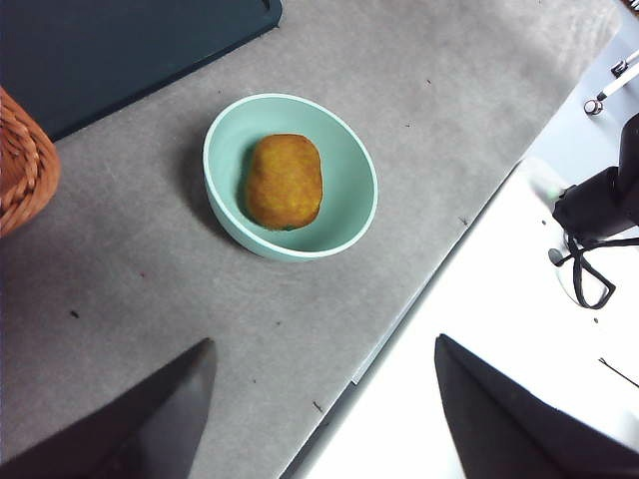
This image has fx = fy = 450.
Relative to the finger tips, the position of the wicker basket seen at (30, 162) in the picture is higher.
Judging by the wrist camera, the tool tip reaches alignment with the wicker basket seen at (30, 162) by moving up.
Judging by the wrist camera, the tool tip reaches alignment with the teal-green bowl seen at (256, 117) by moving up.
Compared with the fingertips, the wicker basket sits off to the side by 0.15 meters to the left.
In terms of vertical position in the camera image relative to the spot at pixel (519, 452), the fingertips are further up.
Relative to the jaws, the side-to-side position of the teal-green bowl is 0.05 meters to the left.
